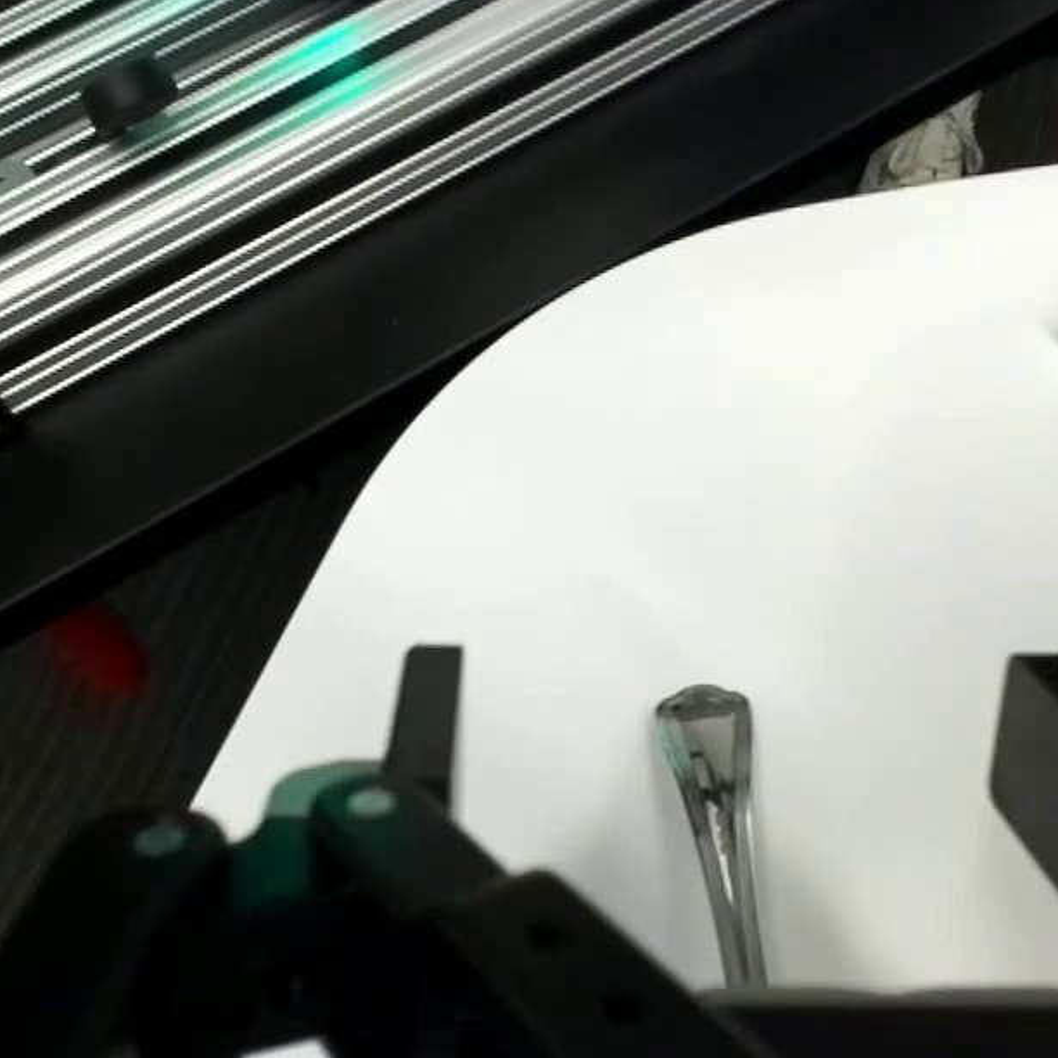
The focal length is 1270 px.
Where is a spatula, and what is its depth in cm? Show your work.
Pixel: (725, 828)
Endpoints: (701, 684), (718, 948)
Span in the image = sqrt((718 - 701)^2 + (948 - 684)^2) = 265 px
Actual span ≈ 5.5 cm
Depth = focal length * actual span / span in the image = 1270 * 5.5 / 265 = 26.4 cm
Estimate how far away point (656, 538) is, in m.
0.294
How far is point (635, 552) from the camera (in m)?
0.293
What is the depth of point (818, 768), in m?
0.261
